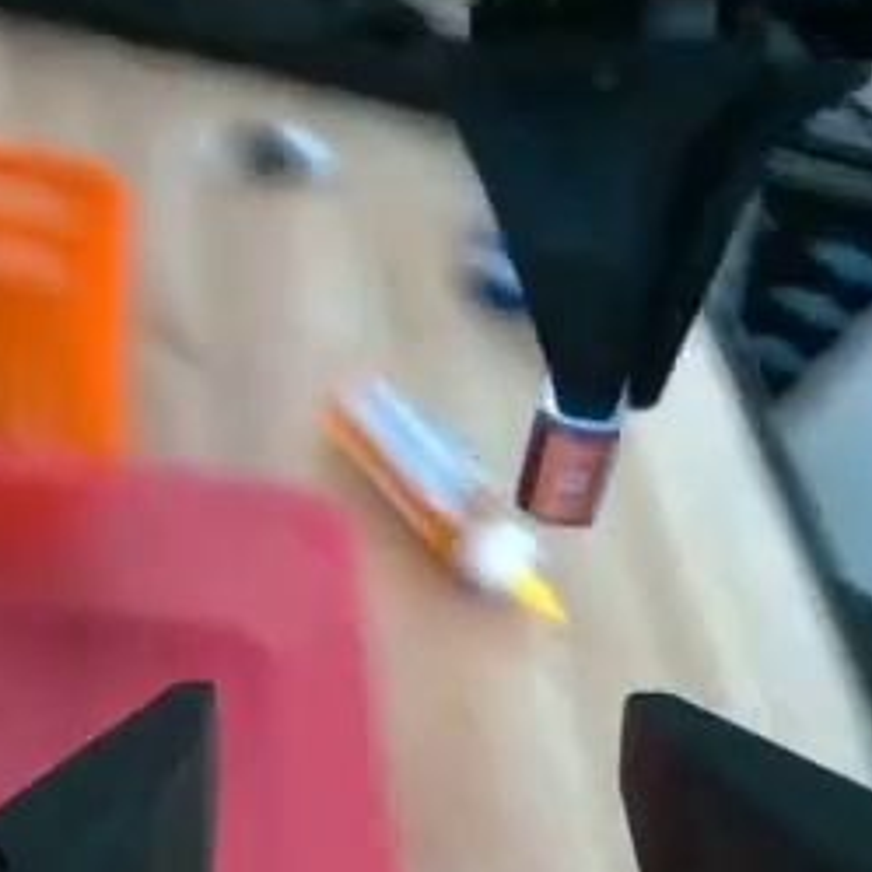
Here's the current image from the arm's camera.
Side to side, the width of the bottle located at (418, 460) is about thirty-one millimetres.
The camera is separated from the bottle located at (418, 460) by four hundred twenty-nine millimetres.
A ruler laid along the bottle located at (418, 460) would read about one hundred eighteen millimetres.
